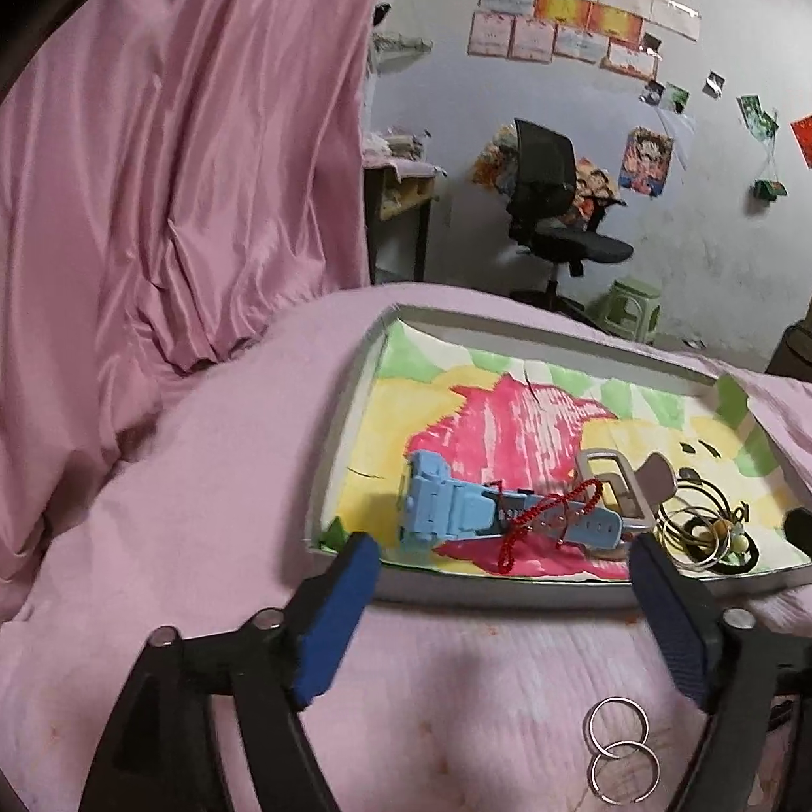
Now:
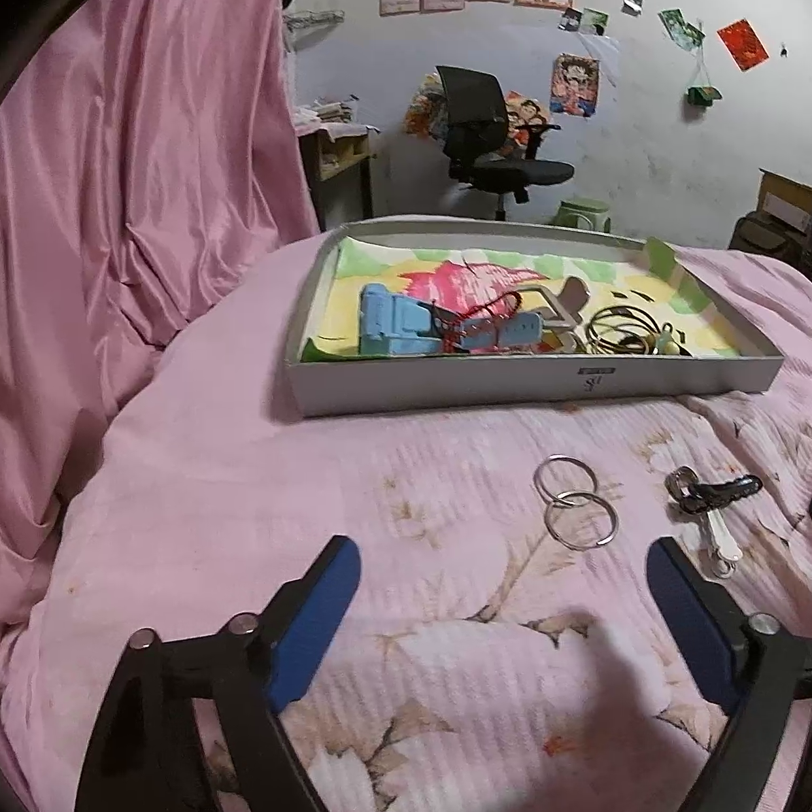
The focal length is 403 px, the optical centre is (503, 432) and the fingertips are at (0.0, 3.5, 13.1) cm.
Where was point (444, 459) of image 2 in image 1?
[489, 702]
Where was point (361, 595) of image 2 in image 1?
out of view
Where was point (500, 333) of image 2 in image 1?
[569, 528]
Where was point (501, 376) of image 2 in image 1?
[561, 596]
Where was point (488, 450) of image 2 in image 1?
[538, 691]
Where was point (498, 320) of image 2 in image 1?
[571, 517]
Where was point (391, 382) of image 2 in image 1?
[435, 590]
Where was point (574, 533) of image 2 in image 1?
[614, 788]
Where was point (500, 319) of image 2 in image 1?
[574, 515]
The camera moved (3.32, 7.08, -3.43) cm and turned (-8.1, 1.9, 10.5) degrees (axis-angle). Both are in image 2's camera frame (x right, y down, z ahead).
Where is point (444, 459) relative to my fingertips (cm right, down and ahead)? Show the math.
Match in image 1: (489, 702)
Lens distortion: too large to triangulate
Estimated depth ≈ 17.7 cm
Right of the camera = (x - centre x) * depth / focal length = (444 - 503) * 17.7 / 403 = -2.6 cm
Down from the camera = (y - centre y) * depth / focal length = (459 - 432) * 17.7 / 403 = 1.2 cm
From the fingertips = (right, down, depth) - fingertips = (-2.6, 1.2, 17.7) - (0.0, 3.5, 13.1) = (-2.6, -2.3, 4.6) cm
Between the fingers? no
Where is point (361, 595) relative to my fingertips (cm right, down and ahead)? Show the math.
Match in image 1: out of view, so can't triangulate
Estimated depth ≈ 11.6 cm
Right of the camera ≈ -4.6 cm
Down from the camera ≈ 5.2 cm
From the fingertips = (right, down, depth) - fingertips = (-4.6, 5.2, 11.6) - (0.0, 3.5, 13.1) = (-4.6, 1.7, -1.5) cm
Between the fingers? maybe
